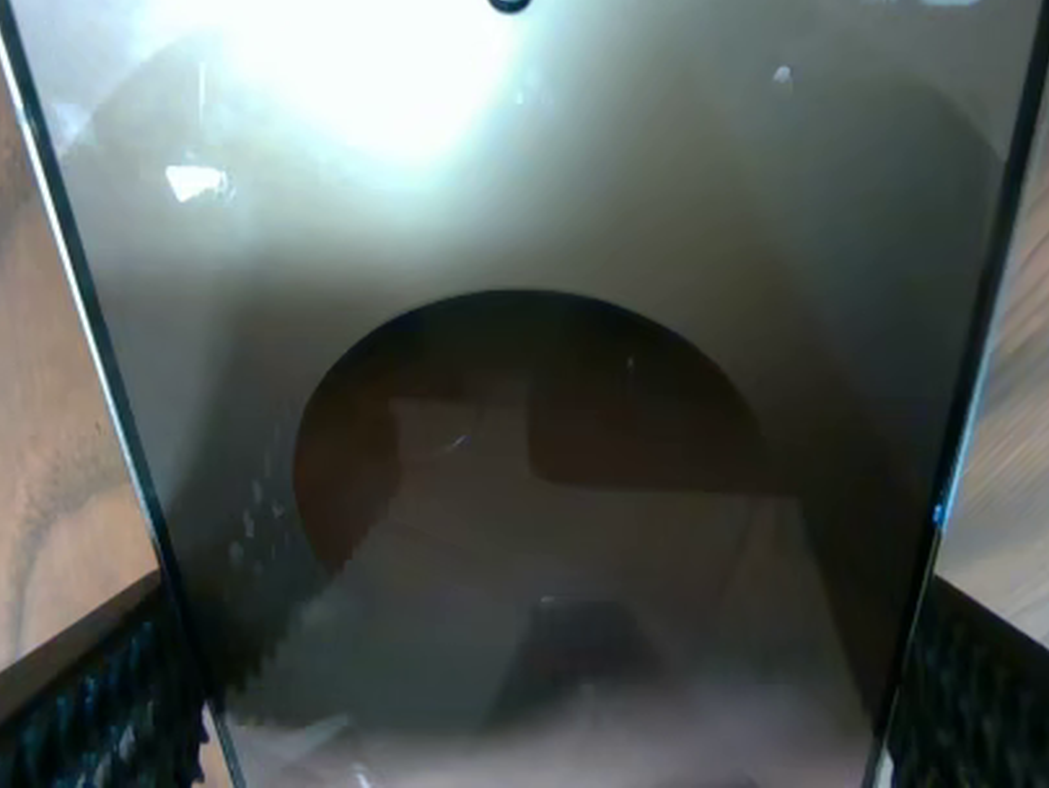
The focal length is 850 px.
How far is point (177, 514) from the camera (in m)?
0.09
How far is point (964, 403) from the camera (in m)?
0.08
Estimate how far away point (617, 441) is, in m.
0.08
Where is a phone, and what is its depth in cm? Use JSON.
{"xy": [534, 182], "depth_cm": 7.0}
